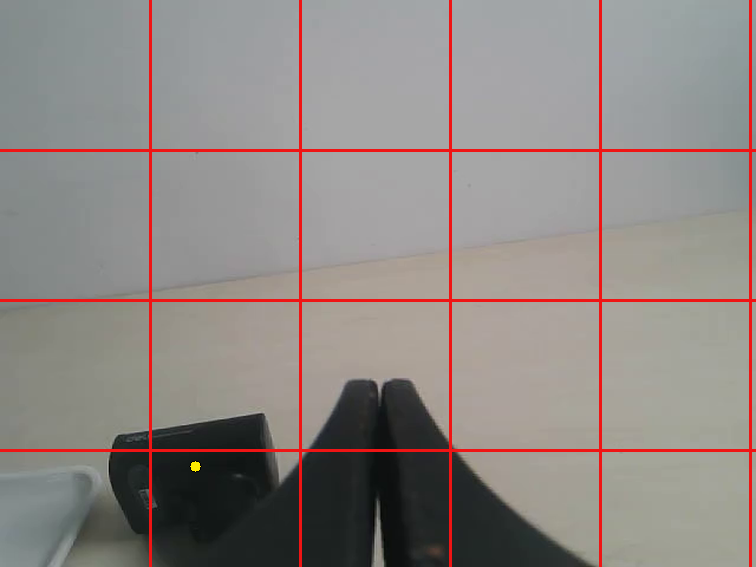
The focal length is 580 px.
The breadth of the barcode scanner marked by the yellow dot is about 9.6 cm.
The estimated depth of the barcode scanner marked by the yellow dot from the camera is 35.9 cm.
